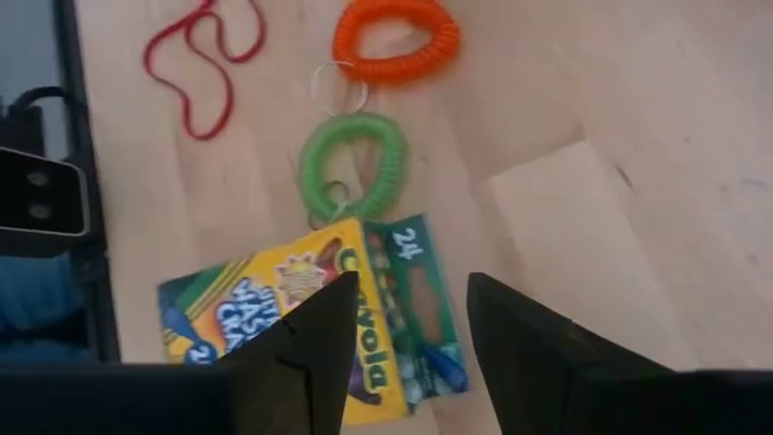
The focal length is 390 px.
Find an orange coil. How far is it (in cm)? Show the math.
Location: (395, 70)
Edges: (333, 42), (459, 42)
Apparent size = 459 - 333 = 126 px
Actual size ≈ 5.8 cm
Distance = focal length · actual size / apparent size = 390 · 5.8 / 126 = 18.0 cm
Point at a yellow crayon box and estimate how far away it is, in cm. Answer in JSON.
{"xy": [221, 303], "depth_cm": 15.9}
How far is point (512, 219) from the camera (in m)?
0.15
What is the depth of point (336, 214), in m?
0.17
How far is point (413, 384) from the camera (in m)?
0.14
